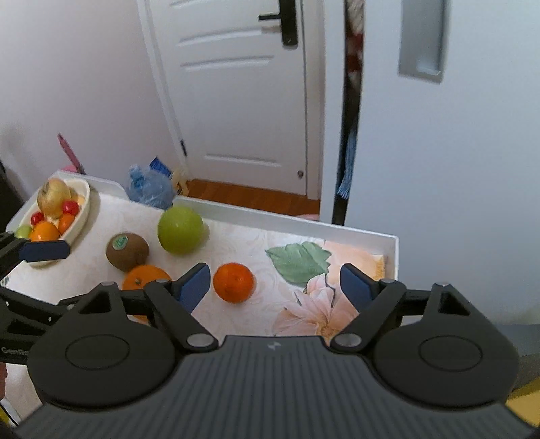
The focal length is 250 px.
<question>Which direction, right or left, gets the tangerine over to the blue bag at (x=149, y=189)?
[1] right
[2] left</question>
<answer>[2] left</answer>
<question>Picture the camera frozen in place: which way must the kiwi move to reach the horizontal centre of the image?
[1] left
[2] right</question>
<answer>[2] right</answer>
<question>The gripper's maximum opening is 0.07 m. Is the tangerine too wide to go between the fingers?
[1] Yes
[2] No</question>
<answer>[2] No</answer>
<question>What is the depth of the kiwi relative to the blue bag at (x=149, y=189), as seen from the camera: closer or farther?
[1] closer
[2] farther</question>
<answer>[1] closer</answer>
